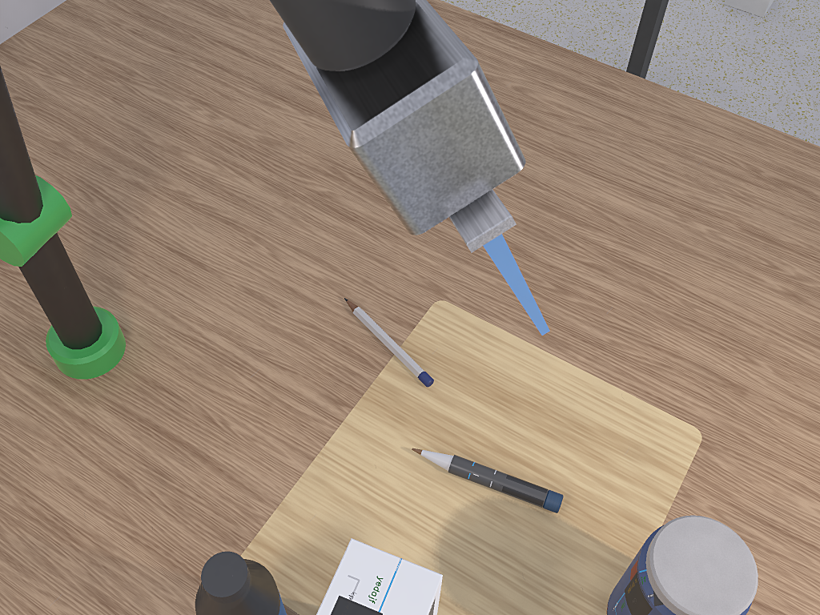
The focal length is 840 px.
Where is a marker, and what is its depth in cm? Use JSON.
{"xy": [496, 480], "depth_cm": 75.5}
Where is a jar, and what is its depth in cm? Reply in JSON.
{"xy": [688, 572], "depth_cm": 58.4}
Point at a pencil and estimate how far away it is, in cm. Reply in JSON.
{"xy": [391, 344], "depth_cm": 84.8}
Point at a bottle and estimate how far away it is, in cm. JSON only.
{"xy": [237, 588], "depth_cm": 54.0}
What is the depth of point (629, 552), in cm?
73.5
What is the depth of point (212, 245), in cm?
93.4
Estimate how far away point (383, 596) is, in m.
0.53
